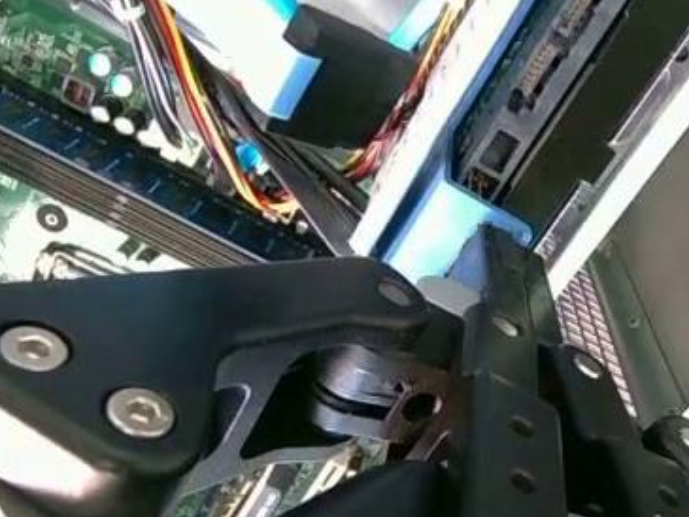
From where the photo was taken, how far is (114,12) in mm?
228

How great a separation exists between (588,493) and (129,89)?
0.782 feet

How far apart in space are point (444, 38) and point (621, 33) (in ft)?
0.254

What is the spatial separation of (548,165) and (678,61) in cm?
3.0

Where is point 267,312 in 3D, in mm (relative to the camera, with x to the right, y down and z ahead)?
(-10, 7, 96)

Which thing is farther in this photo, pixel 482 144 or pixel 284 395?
pixel 482 144

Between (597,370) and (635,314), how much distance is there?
137mm

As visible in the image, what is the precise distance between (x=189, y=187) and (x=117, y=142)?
0.030 m

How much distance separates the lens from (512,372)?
10.4cm

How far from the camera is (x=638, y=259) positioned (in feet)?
0.861

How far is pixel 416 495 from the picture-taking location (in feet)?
0.265

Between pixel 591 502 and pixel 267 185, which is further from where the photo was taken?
pixel 267 185

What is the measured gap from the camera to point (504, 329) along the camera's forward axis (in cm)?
11.8

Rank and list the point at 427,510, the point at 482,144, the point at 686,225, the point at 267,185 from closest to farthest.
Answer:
the point at 427,510
the point at 482,144
the point at 686,225
the point at 267,185

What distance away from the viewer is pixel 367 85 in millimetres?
90

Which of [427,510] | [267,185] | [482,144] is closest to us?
[427,510]

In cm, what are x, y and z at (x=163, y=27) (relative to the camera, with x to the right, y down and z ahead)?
(-5.1, -6.6, 22.9)

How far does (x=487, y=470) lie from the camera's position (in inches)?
3.05

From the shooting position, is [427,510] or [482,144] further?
[482,144]

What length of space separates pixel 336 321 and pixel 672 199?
200mm

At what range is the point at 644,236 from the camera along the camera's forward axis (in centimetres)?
26.6

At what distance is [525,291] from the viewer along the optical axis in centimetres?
13.2

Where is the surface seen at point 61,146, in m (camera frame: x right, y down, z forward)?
(-0.097, -0.038, 0.279)
